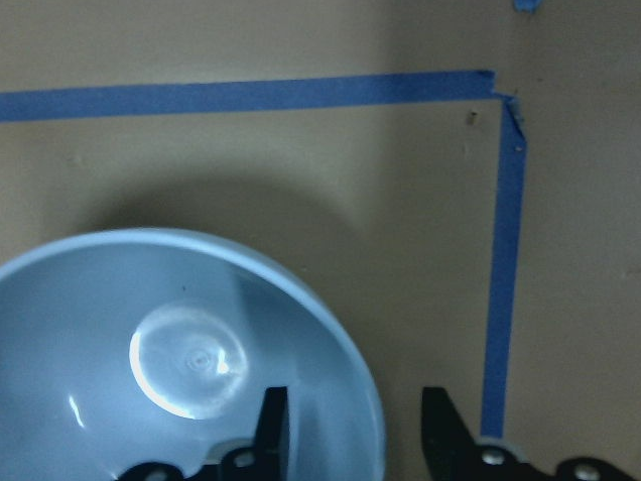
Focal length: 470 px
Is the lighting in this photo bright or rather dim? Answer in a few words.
Rather dim
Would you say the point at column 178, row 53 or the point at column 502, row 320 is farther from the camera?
point at column 502, row 320
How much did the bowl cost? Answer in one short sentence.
The photo can't show what the bowl cost.
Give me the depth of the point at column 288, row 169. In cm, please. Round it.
17
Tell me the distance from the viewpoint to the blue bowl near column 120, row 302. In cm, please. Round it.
17
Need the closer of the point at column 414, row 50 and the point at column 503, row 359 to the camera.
point at column 414, row 50
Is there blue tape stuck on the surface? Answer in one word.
Yes
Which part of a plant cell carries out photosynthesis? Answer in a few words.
The chloroplast
